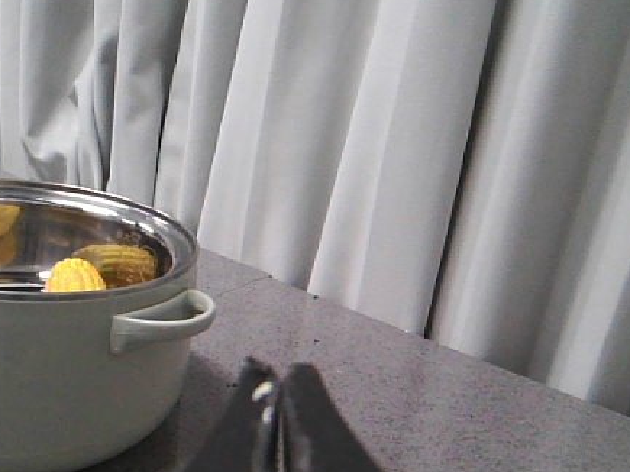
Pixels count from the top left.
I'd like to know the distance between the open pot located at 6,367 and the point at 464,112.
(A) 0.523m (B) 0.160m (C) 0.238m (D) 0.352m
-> (A)
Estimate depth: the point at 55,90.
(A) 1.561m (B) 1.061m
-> (B)
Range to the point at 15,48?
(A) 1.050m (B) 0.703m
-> (A)
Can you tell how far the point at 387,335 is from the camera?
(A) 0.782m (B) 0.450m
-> (A)
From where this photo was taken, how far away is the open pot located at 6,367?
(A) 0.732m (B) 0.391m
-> (B)
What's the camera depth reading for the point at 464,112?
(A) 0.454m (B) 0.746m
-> (B)
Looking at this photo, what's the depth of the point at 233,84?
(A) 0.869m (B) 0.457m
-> (A)
